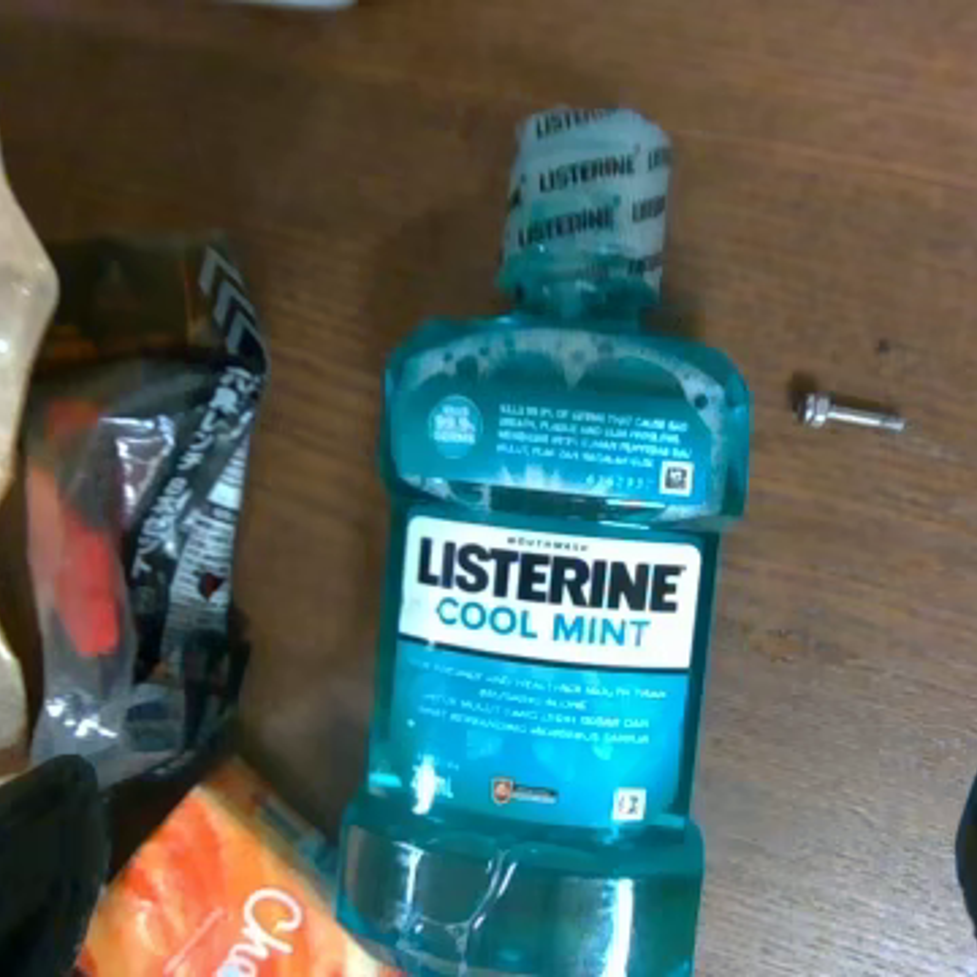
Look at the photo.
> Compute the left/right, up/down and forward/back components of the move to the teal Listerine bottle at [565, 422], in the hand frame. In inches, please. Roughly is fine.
Right 0 inches; up 1 inch; forward 3 inches
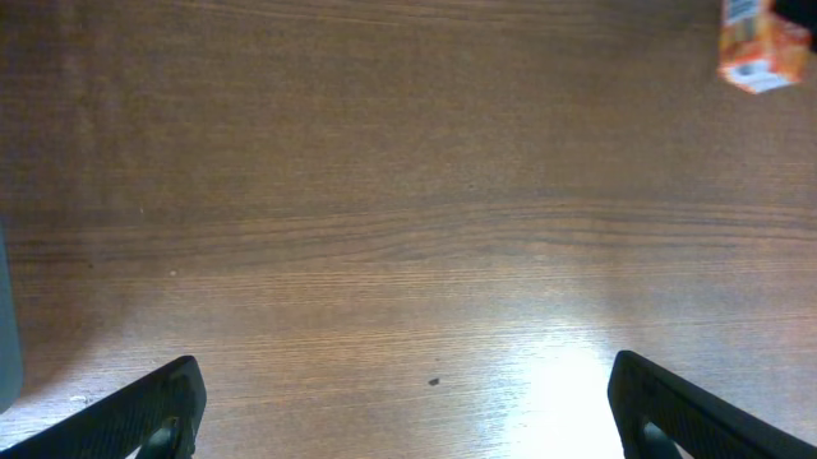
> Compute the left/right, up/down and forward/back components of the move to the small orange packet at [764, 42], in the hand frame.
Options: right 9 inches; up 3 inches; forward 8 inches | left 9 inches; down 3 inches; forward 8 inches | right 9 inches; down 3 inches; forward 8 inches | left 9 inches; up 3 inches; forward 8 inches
right 9 inches; up 3 inches; forward 8 inches
